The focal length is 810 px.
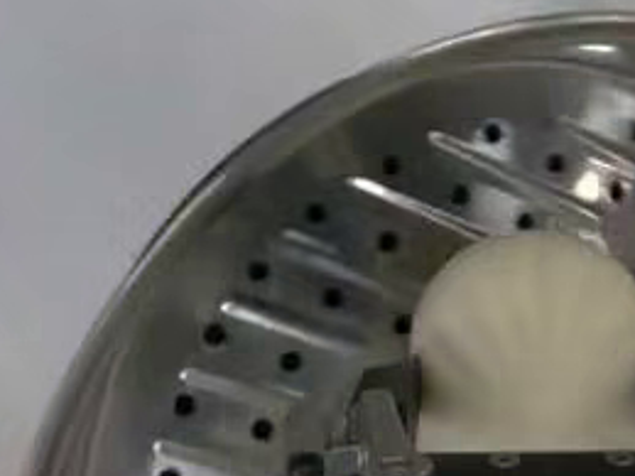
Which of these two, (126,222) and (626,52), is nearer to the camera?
(626,52)

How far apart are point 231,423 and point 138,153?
175 mm

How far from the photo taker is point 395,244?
0.868 feet

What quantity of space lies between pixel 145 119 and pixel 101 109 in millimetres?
19

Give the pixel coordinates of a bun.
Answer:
[533,327]

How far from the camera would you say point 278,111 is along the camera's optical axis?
403 millimetres

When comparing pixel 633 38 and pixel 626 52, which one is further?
pixel 626 52

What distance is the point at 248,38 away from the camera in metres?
0.400

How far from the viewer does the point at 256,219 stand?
25.5 cm

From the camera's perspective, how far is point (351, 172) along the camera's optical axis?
0.258 meters

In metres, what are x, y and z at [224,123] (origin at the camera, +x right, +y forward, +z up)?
(-0.042, 0.402, 0.055)

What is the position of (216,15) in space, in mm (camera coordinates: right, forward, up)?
(-46, 398, 105)

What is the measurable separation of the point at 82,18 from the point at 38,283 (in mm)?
122

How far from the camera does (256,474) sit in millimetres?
268

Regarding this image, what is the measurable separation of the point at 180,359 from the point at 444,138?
10.6 cm

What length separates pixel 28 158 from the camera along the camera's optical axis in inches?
15.68

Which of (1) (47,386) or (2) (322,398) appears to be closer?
(2) (322,398)

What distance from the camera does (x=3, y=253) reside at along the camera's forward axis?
0.401 meters

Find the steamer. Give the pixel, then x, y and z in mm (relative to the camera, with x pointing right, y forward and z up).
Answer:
(209, 256), at (-30, 252, -5)
